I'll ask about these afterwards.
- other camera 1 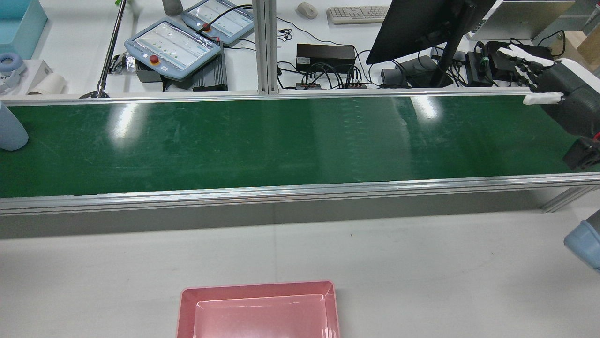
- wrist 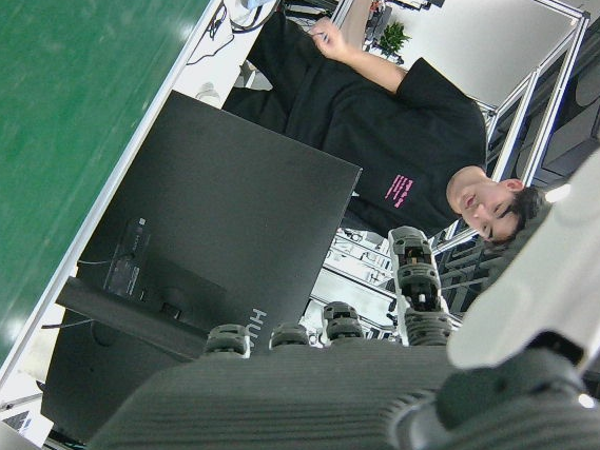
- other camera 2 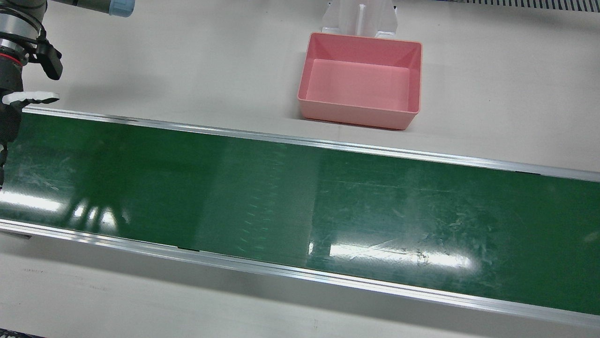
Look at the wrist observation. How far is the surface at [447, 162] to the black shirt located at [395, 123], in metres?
0.188 meters.
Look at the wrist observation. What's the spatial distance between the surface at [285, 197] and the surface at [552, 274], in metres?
0.536 meters.
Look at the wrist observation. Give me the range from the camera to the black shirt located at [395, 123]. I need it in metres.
1.418 meters.
